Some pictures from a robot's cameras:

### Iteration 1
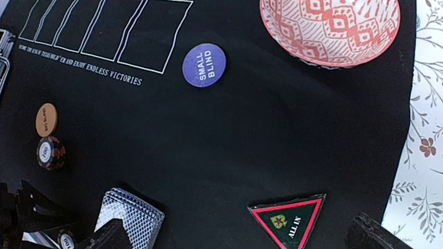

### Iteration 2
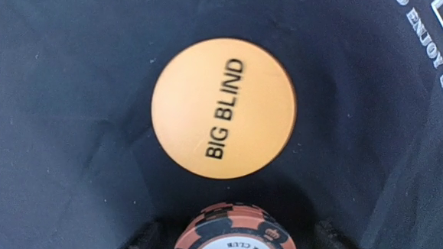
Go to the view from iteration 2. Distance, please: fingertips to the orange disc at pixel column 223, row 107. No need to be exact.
0.05 metres.

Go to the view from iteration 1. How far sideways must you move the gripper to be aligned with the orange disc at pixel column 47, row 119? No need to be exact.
0.26 metres to the left.

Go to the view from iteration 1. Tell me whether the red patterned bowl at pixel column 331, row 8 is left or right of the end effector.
Right.

